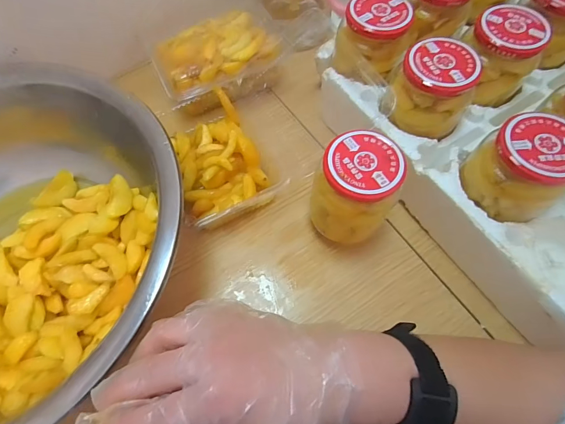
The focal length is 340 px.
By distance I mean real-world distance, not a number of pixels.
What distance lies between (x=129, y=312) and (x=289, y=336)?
129 mm

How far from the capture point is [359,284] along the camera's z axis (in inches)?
15.03

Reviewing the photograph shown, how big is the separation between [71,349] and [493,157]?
0.43 m

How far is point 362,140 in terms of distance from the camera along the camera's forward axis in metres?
0.32

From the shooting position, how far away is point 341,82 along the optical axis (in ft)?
1.32

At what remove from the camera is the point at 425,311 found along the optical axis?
36.5cm

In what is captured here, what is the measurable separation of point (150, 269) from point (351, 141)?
0.21 m

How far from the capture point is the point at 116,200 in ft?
1.24

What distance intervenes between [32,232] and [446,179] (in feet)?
1.45

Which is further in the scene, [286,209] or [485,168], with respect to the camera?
[286,209]

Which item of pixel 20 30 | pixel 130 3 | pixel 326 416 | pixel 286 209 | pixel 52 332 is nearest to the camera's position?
pixel 326 416

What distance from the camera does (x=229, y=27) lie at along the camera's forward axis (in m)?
0.45

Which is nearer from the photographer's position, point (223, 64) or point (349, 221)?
point (349, 221)

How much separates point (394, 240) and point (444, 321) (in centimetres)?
9.7

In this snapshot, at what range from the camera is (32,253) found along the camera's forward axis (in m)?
0.36

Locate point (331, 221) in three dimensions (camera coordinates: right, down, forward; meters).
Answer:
(0.049, 0.010, 0.350)

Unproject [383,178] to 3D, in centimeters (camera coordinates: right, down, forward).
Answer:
(8.6, -2.8, 30.2)

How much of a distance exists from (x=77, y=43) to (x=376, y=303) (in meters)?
0.57

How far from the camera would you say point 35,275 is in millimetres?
333

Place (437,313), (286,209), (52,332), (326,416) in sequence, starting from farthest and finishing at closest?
(286,209)
(437,313)
(52,332)
(326,416)

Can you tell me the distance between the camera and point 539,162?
293mm

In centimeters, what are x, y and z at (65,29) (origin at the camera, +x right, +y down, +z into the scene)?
(-32.9, -27.5, 50.7)

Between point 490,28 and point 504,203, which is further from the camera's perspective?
point 490,28
